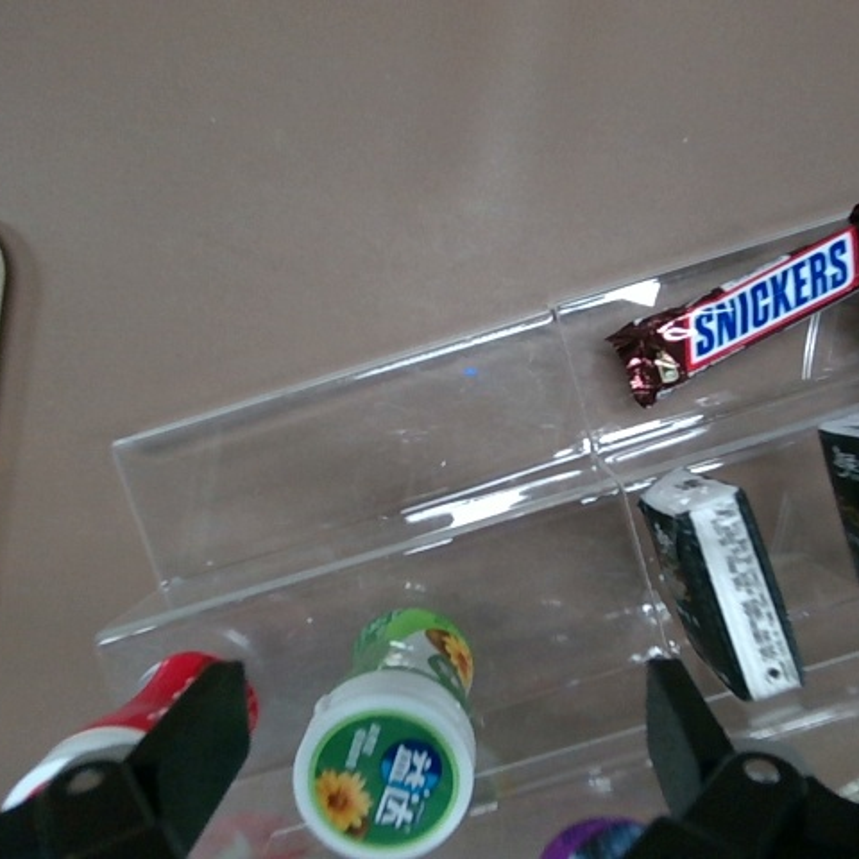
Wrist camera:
* **fingertip distance (the green gum located at (392, 752)):** 7.0 centimeters.
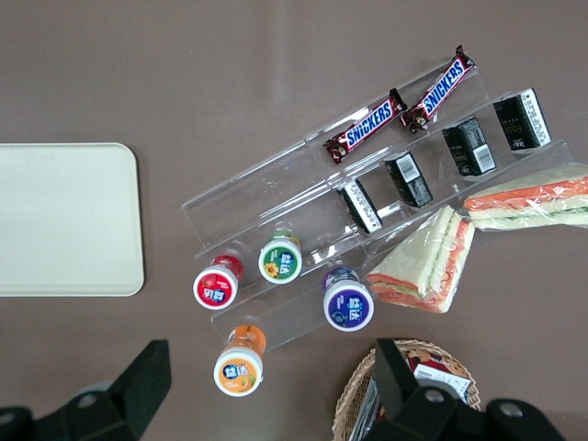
* **fingertip distance (the orange bottle located at (240, 365)):** 27.5 centimeters.
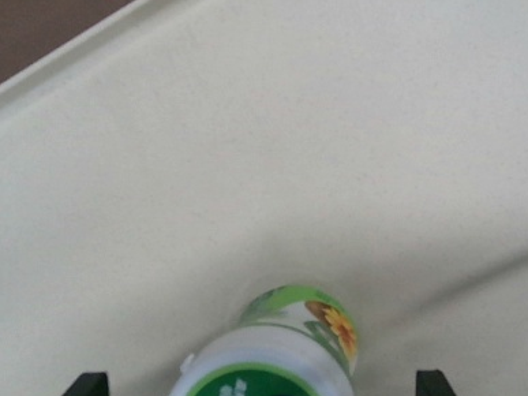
* **fingertip distance (the tray located at (404, 114)):** 11.7 centimeters.
